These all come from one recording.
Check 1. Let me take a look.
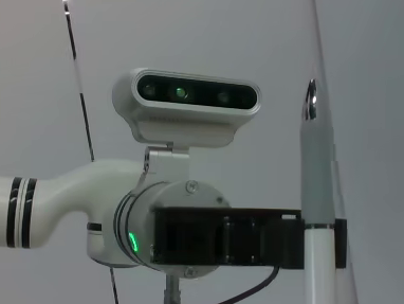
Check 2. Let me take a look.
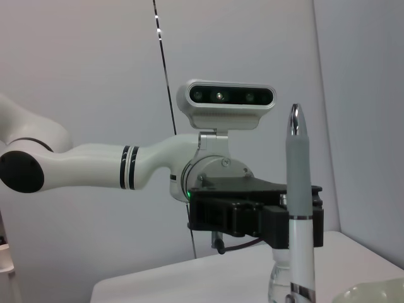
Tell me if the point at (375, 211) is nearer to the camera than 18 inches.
No
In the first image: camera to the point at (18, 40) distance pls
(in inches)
The z-distance from the camera to the point at (18, 40) is 35.3 inches.
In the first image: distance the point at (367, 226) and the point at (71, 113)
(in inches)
Straight-line distance, the point at (367, 226) to the point at (71, 113): 18.1 inches.
